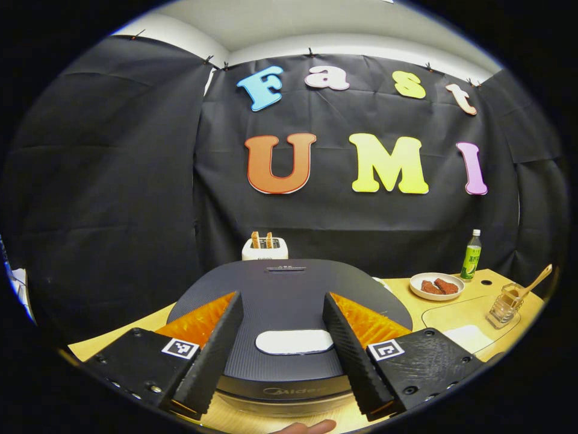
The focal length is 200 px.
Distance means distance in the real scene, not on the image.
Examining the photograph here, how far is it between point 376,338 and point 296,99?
998 millimetres

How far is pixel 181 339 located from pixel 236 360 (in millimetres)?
38

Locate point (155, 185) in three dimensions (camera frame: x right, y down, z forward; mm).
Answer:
(-557, -148, 646)

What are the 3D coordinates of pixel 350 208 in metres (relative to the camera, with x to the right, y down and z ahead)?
(0.245, -0.040, 0.733)

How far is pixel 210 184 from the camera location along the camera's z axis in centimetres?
80.6

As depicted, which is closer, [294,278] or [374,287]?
[374,287]

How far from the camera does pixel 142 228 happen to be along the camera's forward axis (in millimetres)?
607

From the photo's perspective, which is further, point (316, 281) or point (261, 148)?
point (261, 148)

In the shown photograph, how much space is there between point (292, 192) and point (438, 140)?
76.8 cm

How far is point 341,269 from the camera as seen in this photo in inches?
8.95

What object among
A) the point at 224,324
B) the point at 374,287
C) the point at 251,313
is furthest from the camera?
the point at 374,287

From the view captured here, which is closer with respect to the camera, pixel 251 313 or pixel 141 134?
pixel 251 313

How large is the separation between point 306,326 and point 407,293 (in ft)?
1.659

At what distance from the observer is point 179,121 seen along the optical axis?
2.286 feet

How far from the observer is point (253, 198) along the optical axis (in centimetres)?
79.5

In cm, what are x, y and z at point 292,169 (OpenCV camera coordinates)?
(1.3, -22.5, 77.1)

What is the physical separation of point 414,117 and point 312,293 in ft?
3.263

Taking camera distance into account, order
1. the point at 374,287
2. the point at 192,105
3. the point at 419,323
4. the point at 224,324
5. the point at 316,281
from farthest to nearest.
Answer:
the point at 192,105, the point at 419,323, the point at 316,281, the point at 374,287, the point at 224,324

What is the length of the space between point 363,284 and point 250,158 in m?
0.761

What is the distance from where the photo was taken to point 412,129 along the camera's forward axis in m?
0.672

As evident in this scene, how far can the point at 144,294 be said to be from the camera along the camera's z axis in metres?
0.573

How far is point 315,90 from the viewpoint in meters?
0.745

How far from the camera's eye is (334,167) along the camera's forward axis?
744 mm
